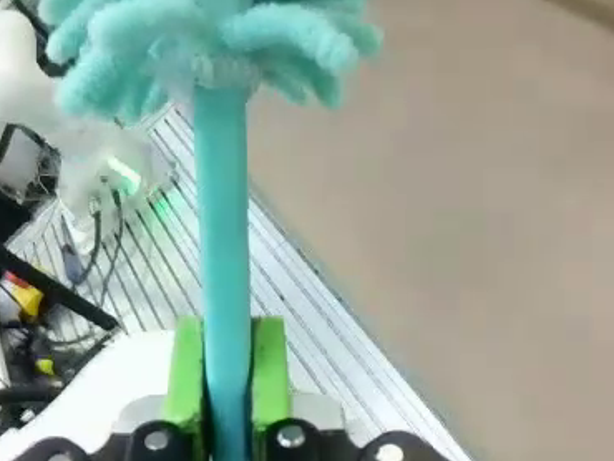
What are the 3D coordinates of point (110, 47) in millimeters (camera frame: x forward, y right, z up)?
(93, -32, 31)

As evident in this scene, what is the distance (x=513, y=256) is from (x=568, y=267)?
56 millimetres

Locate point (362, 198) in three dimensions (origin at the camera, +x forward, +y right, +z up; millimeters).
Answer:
(665, 62, 36)

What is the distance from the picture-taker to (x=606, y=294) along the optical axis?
496mm

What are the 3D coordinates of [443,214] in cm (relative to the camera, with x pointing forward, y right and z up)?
(61.0, 14.2, 1.5)

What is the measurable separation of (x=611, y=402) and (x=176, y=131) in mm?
886

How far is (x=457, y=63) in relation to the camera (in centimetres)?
68.9

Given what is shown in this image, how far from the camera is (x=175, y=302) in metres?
0.90

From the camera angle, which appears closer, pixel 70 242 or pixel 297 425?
pixel 297 425

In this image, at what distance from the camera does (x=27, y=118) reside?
35.55 inches

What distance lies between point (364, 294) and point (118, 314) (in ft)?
1.64

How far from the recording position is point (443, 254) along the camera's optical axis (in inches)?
23.20

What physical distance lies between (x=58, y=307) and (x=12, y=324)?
3.77 inches

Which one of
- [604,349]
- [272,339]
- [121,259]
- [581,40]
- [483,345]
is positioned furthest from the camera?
[121,259]

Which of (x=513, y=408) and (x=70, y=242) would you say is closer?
(x=513, y=408)

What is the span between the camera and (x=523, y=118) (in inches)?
24.23

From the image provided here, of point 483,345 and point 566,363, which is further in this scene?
point 483,345

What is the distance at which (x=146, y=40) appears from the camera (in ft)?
0.31

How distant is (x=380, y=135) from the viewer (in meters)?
0.69

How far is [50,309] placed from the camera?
100.9 cm

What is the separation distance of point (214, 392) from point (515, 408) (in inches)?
17.24

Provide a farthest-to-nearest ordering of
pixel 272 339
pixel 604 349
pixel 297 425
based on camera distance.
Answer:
pixel 604 349 > pixel 272 339 > pixel 297 425

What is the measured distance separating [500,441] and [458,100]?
0.38 meters
